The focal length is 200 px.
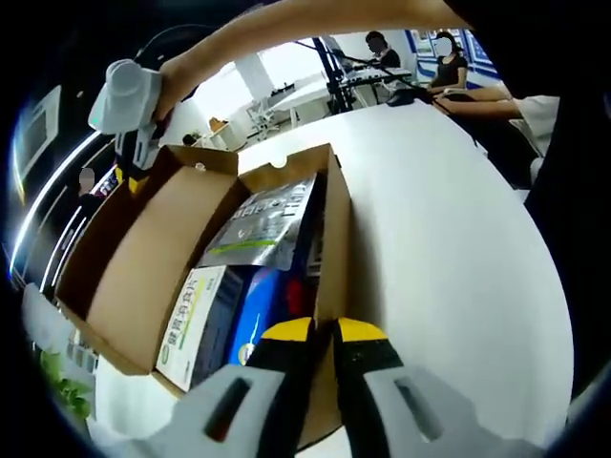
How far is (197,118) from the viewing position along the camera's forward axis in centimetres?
362.4

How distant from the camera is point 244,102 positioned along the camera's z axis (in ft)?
11.61

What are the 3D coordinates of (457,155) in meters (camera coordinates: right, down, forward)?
(0.244, -0.135, 0.274)

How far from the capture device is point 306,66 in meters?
2.98

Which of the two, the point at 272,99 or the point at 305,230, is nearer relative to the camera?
the point at 305,230

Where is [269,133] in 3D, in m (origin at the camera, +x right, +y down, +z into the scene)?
(-1.049, -2.072, 3.764)

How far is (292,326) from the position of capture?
9.8 cm

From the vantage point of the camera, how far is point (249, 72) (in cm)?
305.8

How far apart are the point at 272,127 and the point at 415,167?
422.0 cm

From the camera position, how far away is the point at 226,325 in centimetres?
14.1

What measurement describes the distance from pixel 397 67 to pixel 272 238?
37.75 inches

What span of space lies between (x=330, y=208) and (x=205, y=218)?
165mm

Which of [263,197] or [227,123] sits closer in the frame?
[263,197]

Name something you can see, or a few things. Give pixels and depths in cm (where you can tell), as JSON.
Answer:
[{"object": "lid", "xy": [143, 258]}, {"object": "open brown shoe box", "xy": [329, 238], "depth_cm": 15.4}, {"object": "grey soft pouch", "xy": [267, 221], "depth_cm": 19.7}, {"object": "big white counter", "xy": [449, 218], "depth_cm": 20.6}, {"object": "blue packet", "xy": [256, 311], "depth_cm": 15.2}]

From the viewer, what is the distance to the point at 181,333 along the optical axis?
0.12 m

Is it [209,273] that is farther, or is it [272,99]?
[272,99]

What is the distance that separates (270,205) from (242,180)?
10.3cm

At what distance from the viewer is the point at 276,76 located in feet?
10.40
